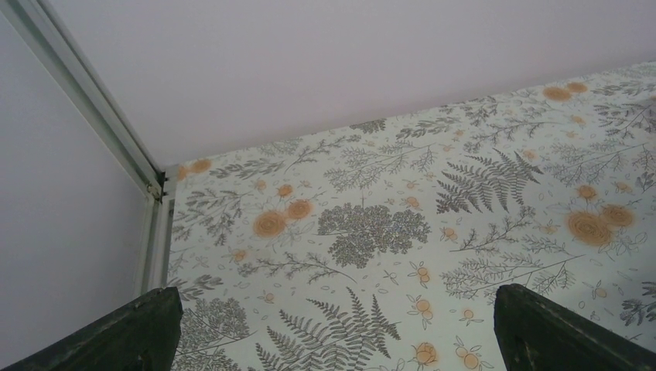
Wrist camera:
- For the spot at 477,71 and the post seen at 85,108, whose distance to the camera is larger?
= spot at 477,71
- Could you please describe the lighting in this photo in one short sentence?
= The lighting is rather dim and soft.
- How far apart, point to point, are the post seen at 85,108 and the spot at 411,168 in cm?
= 41.1
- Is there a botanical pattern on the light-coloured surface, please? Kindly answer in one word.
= Yes
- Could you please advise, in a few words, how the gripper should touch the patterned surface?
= Gently, without scraping it.
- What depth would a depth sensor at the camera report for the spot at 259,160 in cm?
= 48.7
